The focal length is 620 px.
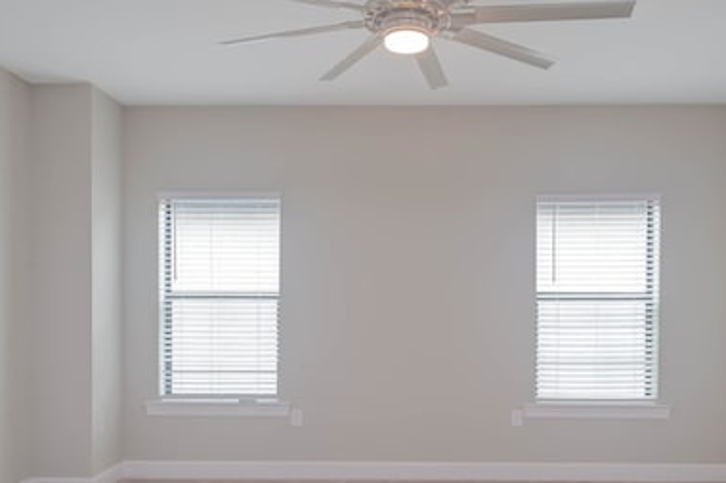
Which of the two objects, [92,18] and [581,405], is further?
[581,405]

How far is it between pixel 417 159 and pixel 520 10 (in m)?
2.36

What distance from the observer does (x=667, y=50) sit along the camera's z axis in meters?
3.38

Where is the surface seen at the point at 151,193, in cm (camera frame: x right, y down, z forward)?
(-152, -34, 472)

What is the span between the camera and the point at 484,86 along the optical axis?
408cm

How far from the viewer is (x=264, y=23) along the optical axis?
3257 mm

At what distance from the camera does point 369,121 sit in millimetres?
4595

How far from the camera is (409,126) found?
14.9 feet

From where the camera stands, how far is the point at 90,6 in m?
3.19

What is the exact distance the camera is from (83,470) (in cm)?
417

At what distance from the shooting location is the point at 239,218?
466cm

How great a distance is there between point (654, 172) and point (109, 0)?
3560 millimetres

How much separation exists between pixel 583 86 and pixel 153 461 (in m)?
3.99

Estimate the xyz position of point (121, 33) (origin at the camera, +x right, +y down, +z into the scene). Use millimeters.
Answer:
(-1256, -1087, 3479)

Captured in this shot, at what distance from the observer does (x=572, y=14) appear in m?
2.21

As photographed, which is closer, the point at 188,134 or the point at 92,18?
the point at 92,18

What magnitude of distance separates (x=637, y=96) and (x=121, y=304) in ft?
13.0

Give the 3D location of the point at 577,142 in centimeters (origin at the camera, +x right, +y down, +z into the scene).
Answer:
(157, -72, 442)

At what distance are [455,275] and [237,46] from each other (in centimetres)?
208

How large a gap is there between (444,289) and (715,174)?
6.98 feet

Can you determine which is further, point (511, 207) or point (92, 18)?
point (511, 207)
